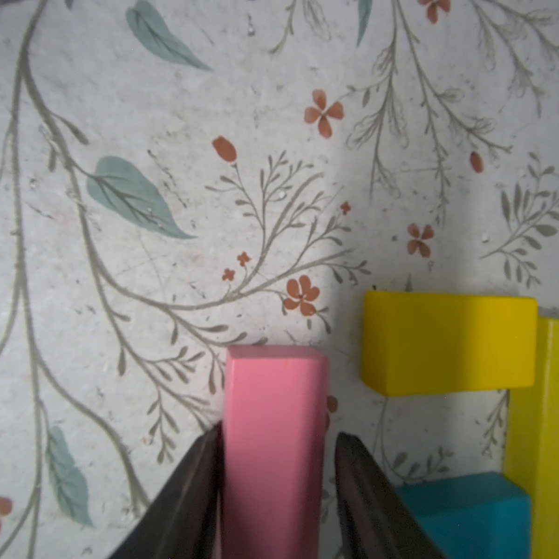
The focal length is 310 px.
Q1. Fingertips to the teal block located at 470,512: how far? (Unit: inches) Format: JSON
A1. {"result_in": 2.7}

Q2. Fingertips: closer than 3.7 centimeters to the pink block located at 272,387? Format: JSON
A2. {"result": true}

